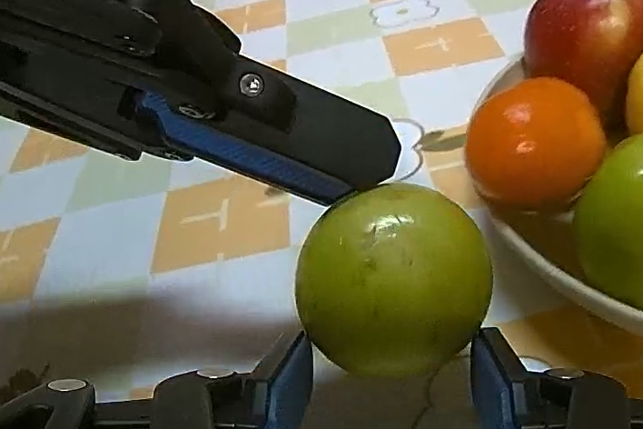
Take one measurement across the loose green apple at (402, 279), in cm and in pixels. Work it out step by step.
Physical size ≈ 3.8 cm
Opposite edges: (295, 279), (492, 279)
Apparent size = 492 - 295 = 197 px
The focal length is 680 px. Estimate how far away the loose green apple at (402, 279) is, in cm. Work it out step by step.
Distance from the camera = focal length × physical size / apparent size = 680 × 3.8 / 197 = 13.1 cm
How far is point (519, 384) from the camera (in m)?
0.100
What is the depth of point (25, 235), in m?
0.277
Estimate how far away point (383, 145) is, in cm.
15.5
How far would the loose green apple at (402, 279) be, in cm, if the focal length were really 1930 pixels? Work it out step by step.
Distance from the camera = focal length × physical size / apparent size = 1930 × 3.8 / 197 = 37.2 cm
